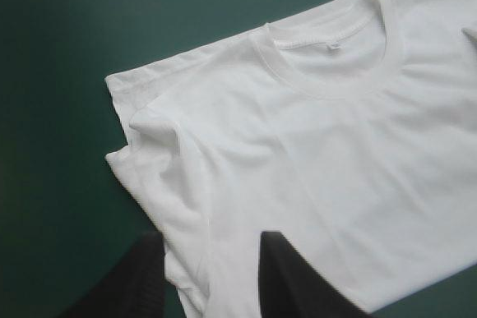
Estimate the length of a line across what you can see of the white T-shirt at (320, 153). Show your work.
True span: about 32.8 cm
Opposite edges: (276, 23), (373, 309)
Span in pixels = sqrt((373 - 276)^2 + (309 - 23)^2) = 302 px
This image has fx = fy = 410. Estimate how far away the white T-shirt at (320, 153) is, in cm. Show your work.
Distance from the camera = focal length * true span / span in pixels = 410 * 32.8 / 302 = 44.5 cm
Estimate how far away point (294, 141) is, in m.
0.433
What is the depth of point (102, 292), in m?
0.083
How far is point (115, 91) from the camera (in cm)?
46.1
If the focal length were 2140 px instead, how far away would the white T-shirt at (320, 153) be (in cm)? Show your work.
Distance from the camera = focal length * true span / span in pixels = 2140 * 32.8 / 302 = 232.4 cm
